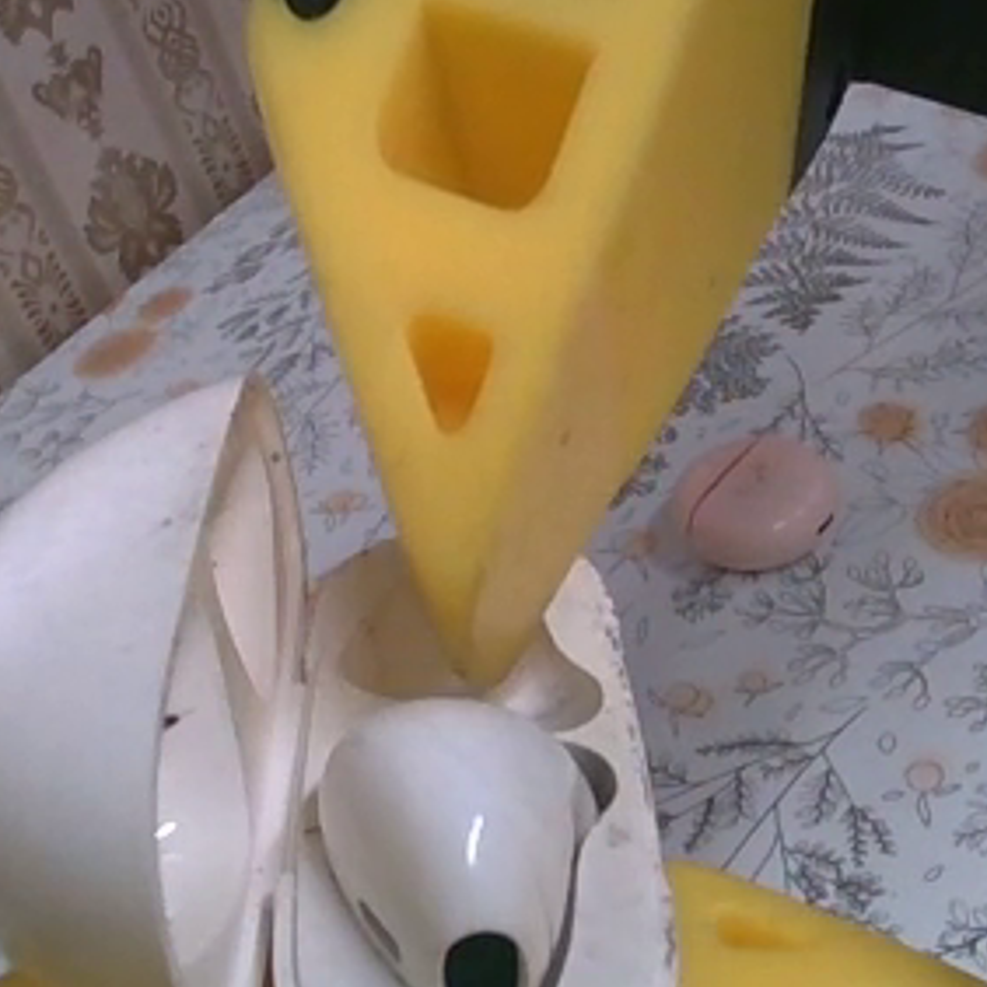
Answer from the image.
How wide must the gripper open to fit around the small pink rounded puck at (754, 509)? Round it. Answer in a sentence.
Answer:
To fit around the small pink rounded puck at (754, 509), the fingers should spread 5 cm.
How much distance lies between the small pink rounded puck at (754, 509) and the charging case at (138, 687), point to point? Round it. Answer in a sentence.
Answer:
The small pink rounded puck at (754, 509) and the charging case at (138, 687) sit about 36 cm from each other.
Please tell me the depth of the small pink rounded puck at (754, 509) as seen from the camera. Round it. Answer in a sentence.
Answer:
Along the camera's viewing axis, the small pink rounded puck at (754, 509) is 41 cm out.
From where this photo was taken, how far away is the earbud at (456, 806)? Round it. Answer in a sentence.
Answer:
The distance from the camera to the earbud at (456, 806) is 7 cm.
